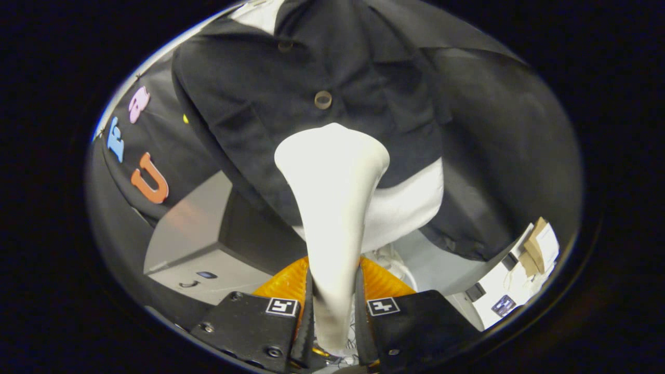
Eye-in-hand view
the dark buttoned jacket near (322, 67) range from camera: 16 cm
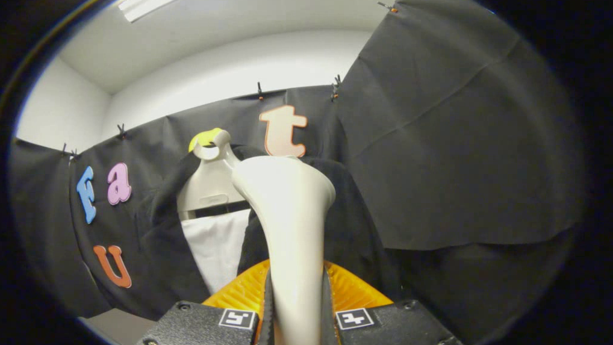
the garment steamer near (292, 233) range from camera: 11 cm
